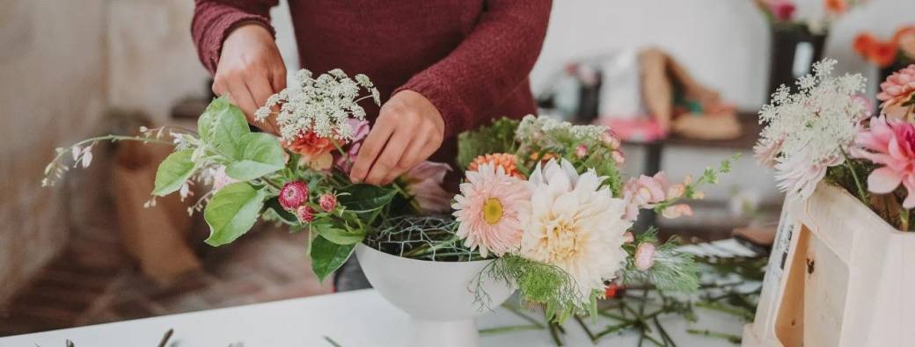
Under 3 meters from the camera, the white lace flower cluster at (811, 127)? Yes
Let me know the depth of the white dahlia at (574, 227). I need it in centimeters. Estimated at 128.4 centimeters.
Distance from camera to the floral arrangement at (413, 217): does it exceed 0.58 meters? Yes
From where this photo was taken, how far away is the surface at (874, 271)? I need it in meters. That's 1.271 meters.
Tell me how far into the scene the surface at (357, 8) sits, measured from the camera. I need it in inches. Roughly 66.9 inches.
